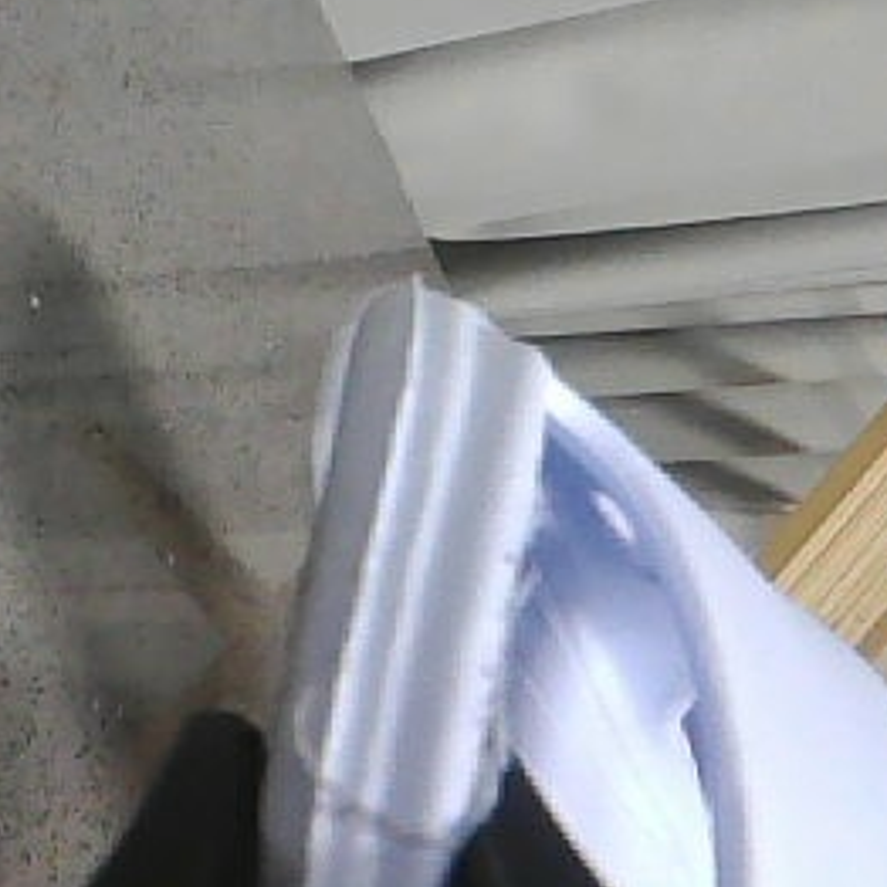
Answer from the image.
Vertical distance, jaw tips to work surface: 16 cm
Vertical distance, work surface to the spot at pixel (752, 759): 18 cm
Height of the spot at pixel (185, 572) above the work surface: 0 cm
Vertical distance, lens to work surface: 19 cm
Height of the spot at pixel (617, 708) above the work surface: 17 cm
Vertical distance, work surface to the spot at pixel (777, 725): 19 cm
